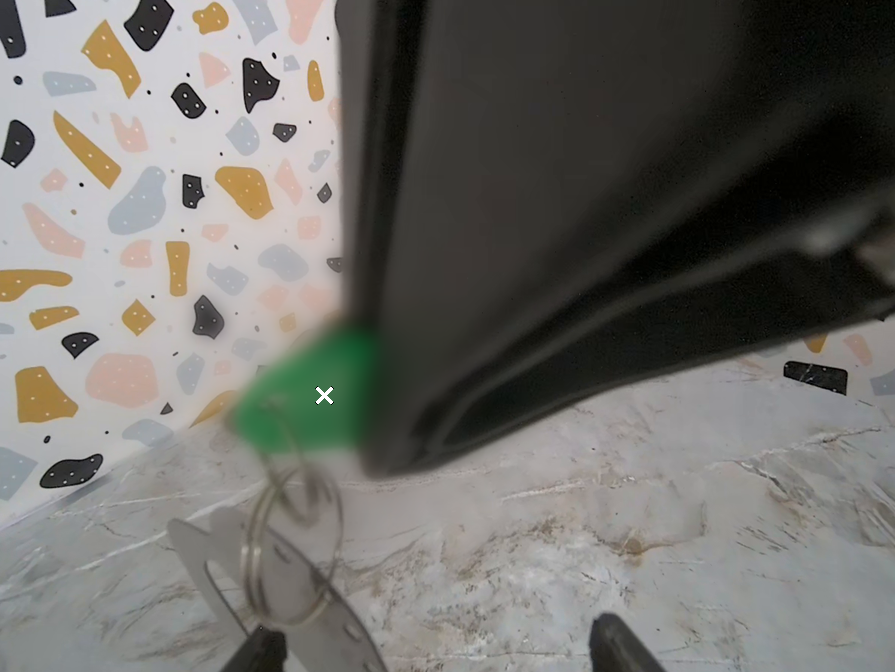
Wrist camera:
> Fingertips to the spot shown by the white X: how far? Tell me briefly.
Approximately 0.058 metres.
